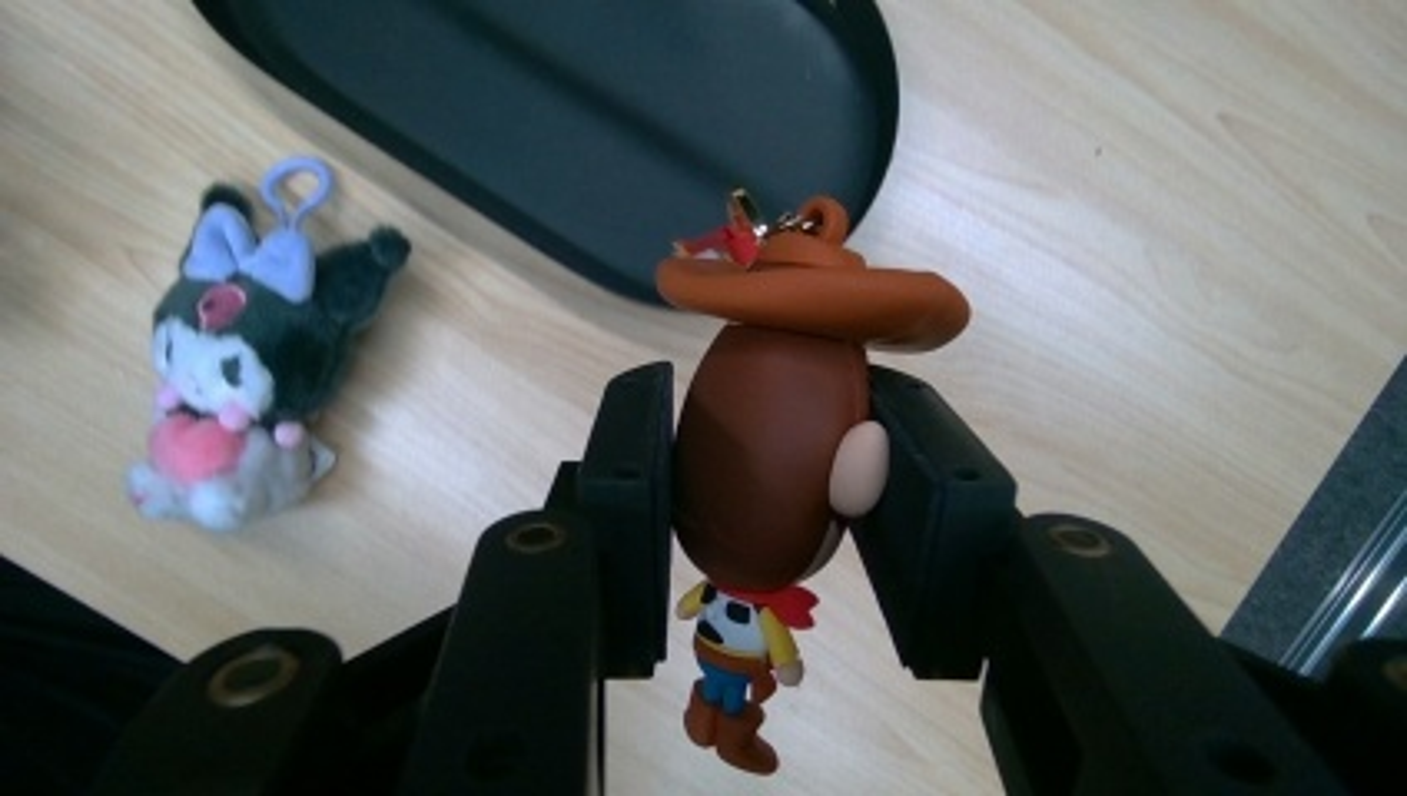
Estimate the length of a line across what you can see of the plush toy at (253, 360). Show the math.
Physical span ≈ 14.6 cm
Endpoints: (196, 522), (324, 163)
Span in the image = √((324 − 196)² + (522 − 163)²) = 381 px
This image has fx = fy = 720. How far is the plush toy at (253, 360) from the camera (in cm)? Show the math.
Depth = focal length × physical span ÷ span in the image = 720 × 14.6 ÷ 381 = 27.6 cm
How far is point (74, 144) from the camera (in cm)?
29.6
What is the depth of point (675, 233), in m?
0.296
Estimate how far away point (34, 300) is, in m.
0.299
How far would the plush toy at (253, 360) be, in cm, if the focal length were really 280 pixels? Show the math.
Depth = focal length × physical span ÷ span in the image = 280 × 14.6 ÷ 381 = 10.7 cm
